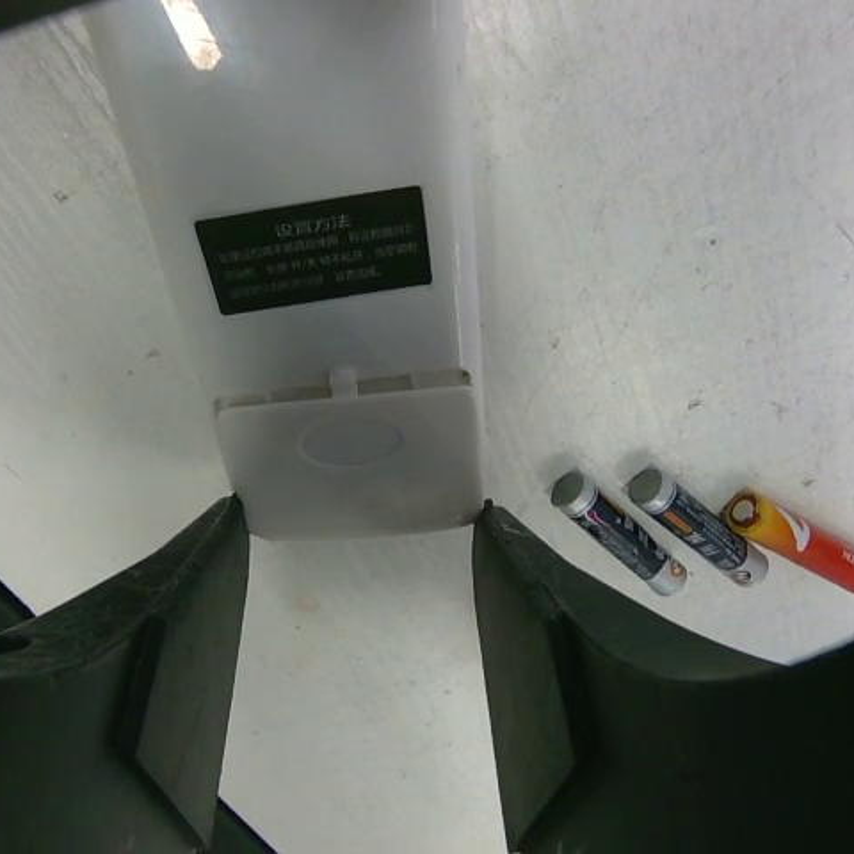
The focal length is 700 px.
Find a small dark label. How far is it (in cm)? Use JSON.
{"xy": [354, 244], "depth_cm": 11.2}
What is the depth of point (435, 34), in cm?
9.9
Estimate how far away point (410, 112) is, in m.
0.10
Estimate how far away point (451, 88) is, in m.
0.11
